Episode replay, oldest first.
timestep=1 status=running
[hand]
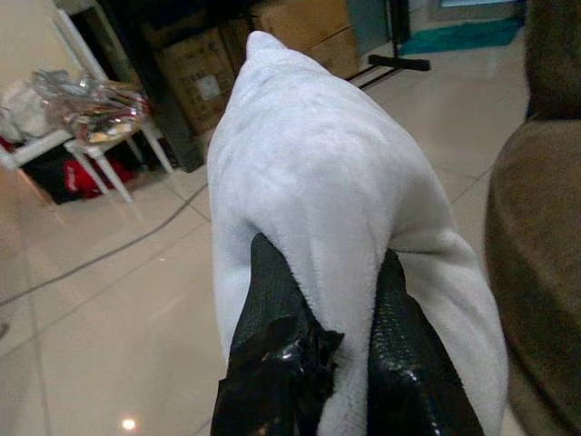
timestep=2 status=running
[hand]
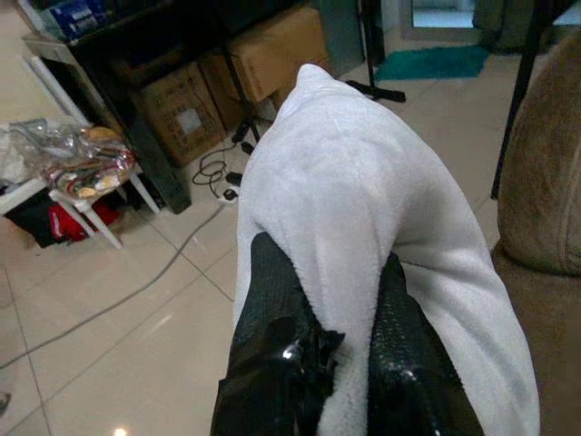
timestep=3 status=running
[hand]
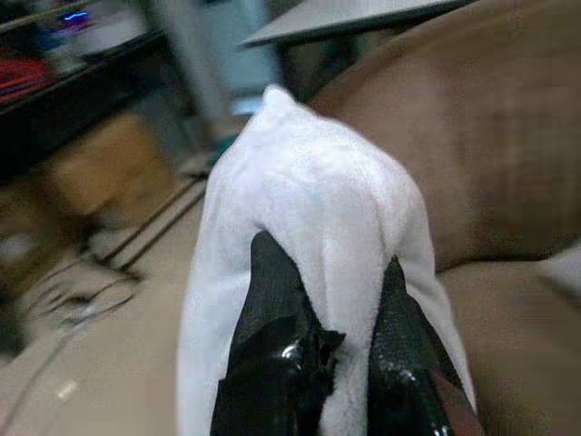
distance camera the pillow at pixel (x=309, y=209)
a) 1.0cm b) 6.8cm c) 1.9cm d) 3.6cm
b)
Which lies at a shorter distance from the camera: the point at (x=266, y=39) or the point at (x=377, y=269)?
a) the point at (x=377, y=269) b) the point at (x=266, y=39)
a)
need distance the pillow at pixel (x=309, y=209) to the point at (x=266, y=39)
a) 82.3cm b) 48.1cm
a)
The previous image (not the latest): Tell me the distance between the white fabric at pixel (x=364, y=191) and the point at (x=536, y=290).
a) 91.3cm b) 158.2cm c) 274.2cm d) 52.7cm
d)
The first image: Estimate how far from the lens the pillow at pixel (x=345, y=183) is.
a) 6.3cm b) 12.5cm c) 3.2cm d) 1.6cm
a)
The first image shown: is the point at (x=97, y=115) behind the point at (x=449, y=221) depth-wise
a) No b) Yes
b)
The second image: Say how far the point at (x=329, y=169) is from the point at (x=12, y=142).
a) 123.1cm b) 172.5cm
b)
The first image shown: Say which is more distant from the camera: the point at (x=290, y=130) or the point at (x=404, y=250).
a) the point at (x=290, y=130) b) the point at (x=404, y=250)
b)
